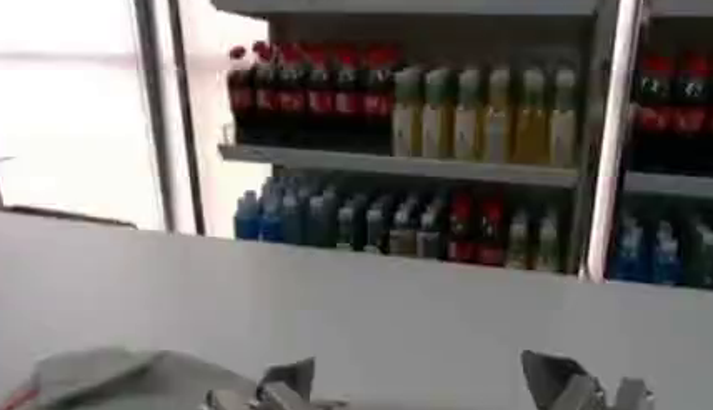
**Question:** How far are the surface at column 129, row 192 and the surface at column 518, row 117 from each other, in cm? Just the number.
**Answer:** 182.9

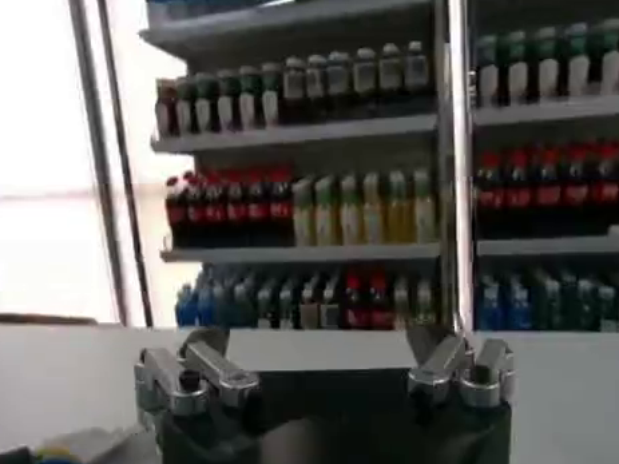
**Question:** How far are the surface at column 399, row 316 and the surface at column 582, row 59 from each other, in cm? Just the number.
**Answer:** 83.7

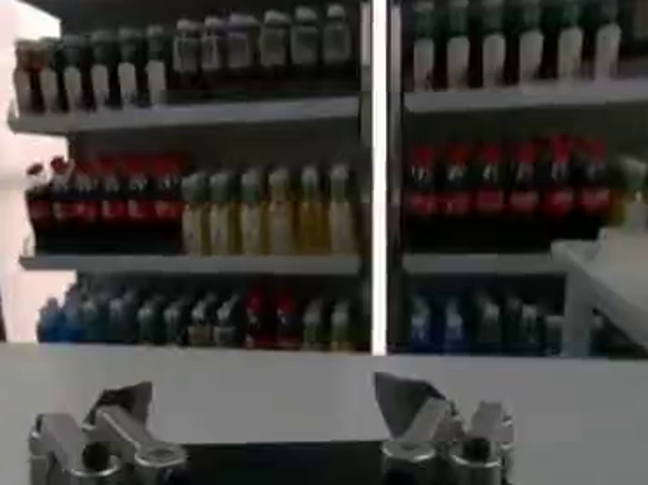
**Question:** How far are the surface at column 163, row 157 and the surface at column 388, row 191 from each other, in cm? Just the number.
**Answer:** 60.6

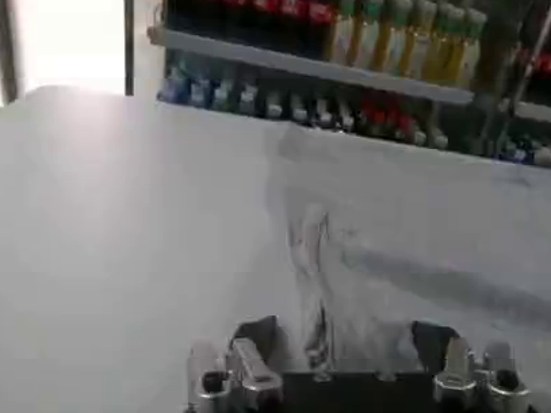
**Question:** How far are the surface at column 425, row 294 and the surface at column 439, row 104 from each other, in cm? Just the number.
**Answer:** 127.9

